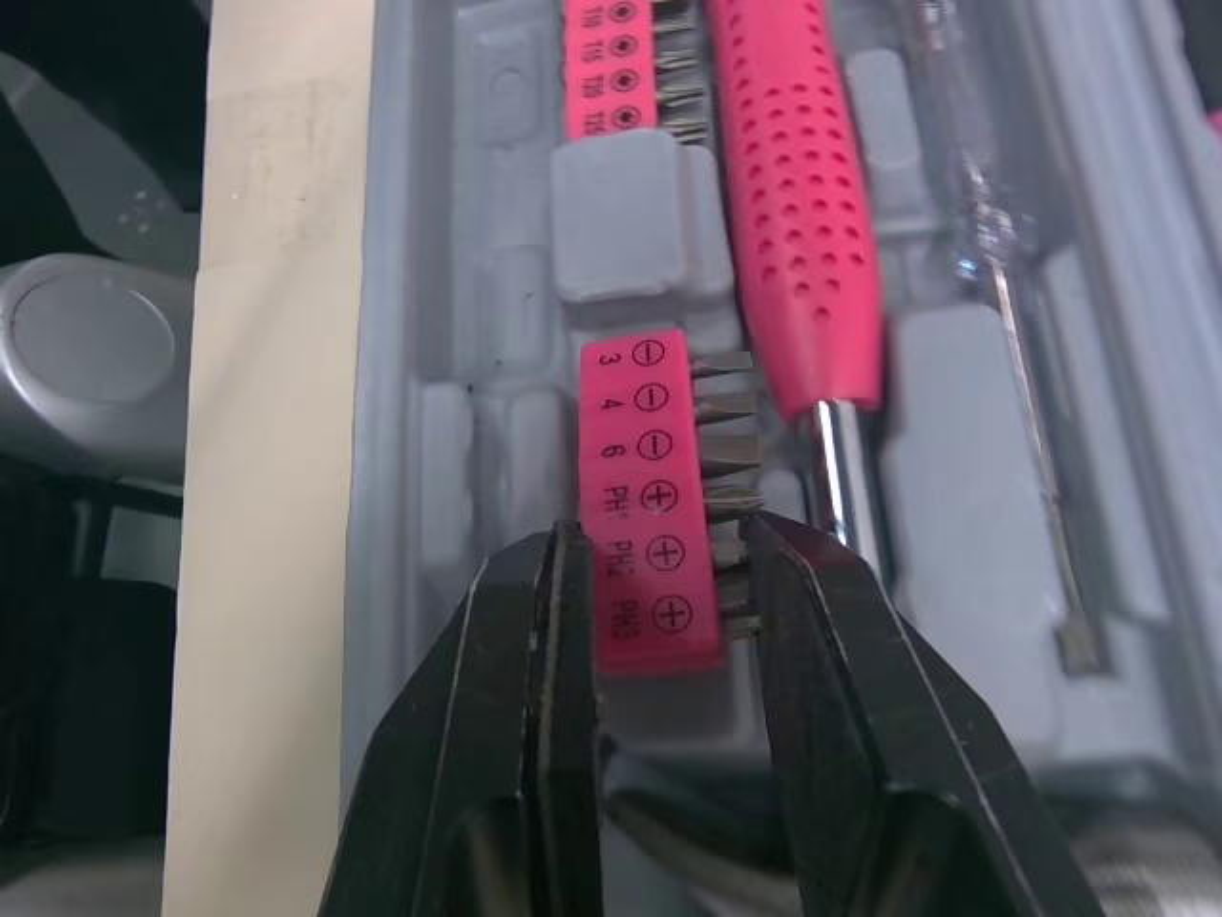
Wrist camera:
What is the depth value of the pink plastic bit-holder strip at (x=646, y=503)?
Around 10.2 cm.
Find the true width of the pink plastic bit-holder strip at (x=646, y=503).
1.7 cm
